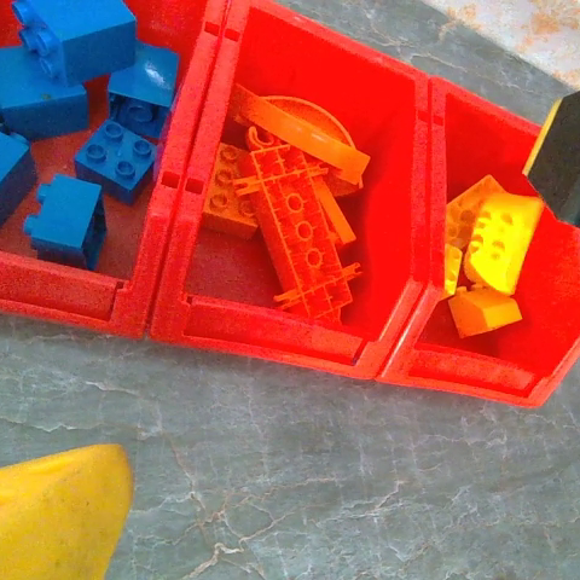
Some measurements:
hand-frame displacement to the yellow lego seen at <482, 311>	0.078 m right, then 0.073 m down, then 0.202 m forward.
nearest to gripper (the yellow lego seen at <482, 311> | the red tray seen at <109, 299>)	The red tray.
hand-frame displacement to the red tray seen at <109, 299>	0.110 m left, then 0.021 m down, then 0.114 m forward.
